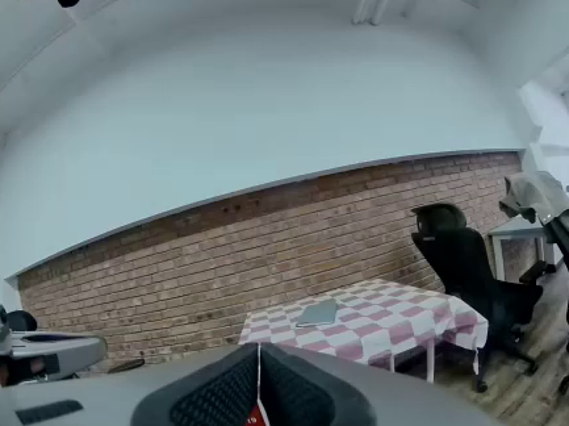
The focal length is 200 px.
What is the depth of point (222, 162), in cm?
103.9
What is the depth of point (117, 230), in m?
1.070
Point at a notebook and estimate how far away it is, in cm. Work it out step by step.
Position in the image: (318, 314)
Edges: (302, 312), (337, 312)
Apparent size = 337 - 302 = 35 px
Actual size ≈ 15.1 cm
Distance from the camera = focal length * actual size / apparent size = 200 * 15.1 / 35 = 86.3 cm
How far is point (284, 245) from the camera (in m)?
1.139
